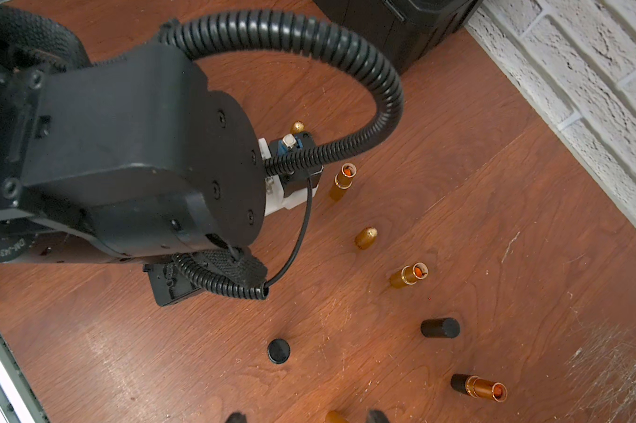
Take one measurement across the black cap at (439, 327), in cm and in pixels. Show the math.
Physical span ≈ 4.3 cm
Endpoints: (421, 327), (460, 327)
Span in the image = 460 − 421 = 39 px
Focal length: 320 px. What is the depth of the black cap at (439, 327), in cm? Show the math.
Depth = focal length × physical span ÷ span in the image = 320 × 4.3 ÷ 39 = 35.3 cm
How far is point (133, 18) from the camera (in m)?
0.41
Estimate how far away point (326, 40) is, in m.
0.10
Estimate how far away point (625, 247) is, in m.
0.44
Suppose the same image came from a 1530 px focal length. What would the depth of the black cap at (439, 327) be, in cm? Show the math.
Depth = focal length × physical span ÷ span in the image = 1530 × 4.3 ÷ 39 = 168.7 cm
